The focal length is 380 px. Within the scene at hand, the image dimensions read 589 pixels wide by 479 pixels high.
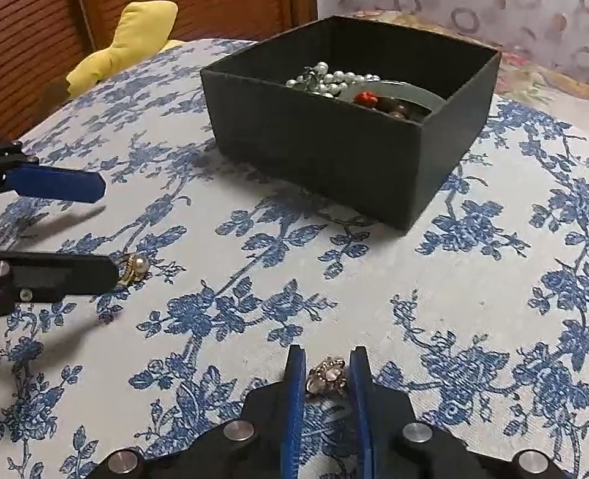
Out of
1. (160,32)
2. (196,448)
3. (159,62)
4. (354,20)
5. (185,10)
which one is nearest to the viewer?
(196,448)

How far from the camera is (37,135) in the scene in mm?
317

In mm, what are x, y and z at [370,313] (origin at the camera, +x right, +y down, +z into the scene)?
(29, 28, 142)

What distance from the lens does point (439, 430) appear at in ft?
0.24

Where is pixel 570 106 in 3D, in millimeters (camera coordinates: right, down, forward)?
(762, -395, 804)

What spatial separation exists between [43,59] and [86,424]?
0.88m

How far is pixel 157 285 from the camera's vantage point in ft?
0.54

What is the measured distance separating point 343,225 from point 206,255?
0.07 meters

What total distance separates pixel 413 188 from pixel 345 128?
0.04m

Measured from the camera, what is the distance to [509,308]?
0.14m

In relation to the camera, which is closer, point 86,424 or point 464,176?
point 86,424

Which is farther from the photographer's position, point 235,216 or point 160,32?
point 160,32

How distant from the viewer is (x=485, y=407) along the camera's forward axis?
0.11 meters

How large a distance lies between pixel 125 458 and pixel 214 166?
179 millimetres

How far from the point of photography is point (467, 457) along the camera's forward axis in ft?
0.21

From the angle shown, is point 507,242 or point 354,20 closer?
point 507,242

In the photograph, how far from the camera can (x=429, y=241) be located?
6.41 inches

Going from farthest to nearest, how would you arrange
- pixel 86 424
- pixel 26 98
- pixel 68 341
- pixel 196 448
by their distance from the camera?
pixel 26 98
pixel 68 341
pixel 86 424
pixel 196 448

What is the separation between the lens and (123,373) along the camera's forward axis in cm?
13.4

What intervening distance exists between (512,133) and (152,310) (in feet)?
0.80

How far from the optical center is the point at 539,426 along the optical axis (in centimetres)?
9.9

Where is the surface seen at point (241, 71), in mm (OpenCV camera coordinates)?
(-33, -100, 208)

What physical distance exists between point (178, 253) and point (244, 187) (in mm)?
52
